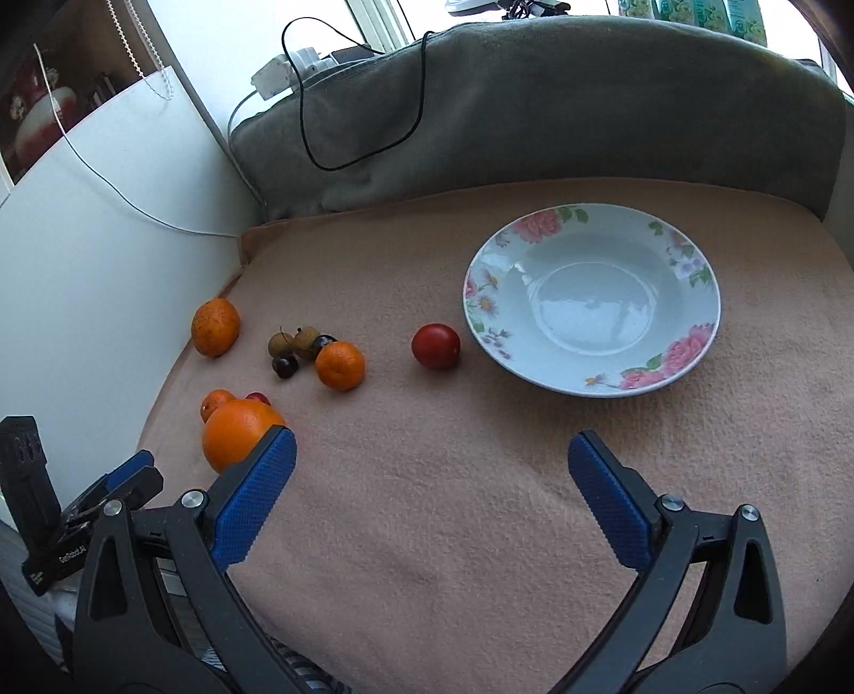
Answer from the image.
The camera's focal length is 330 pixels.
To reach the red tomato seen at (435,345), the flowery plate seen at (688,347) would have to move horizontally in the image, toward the left.
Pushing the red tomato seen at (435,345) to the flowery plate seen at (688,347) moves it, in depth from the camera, closer
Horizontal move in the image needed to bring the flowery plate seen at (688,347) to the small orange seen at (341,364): left.
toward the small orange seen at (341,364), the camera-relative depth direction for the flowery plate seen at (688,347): farther
